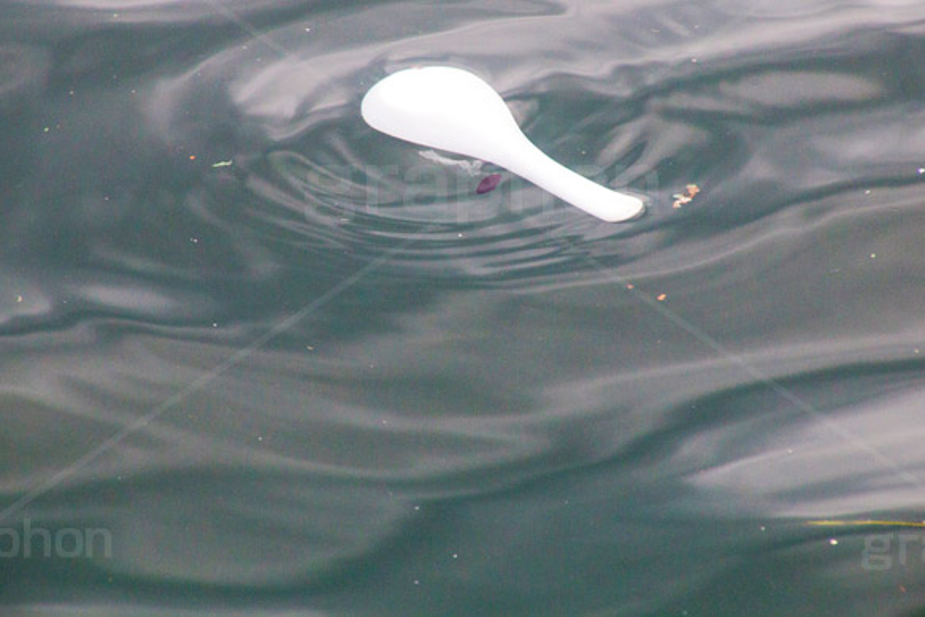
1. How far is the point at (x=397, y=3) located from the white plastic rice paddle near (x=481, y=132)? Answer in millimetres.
Roughly 146 mm.
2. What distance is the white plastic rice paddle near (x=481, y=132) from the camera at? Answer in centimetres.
Roughly 73.7 cm.
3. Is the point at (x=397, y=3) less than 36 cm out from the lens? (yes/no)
No.
